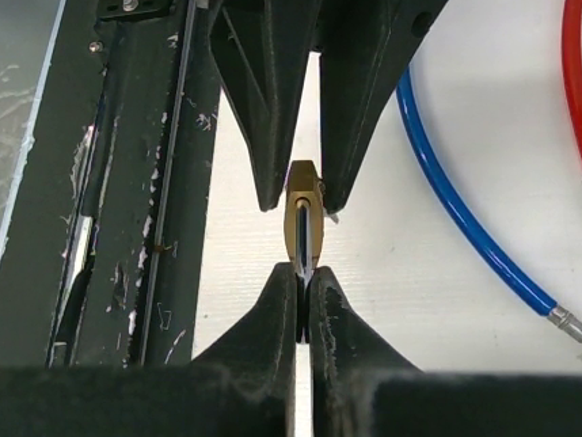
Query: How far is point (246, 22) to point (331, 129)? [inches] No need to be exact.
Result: around 2 in
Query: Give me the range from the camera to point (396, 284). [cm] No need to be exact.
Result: around 34 cm
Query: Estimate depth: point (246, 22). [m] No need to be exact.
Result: around 0.21 m
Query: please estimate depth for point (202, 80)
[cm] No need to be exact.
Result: around 44 cm
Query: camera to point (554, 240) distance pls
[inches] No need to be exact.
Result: around 13 in
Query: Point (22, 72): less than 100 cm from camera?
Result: yes
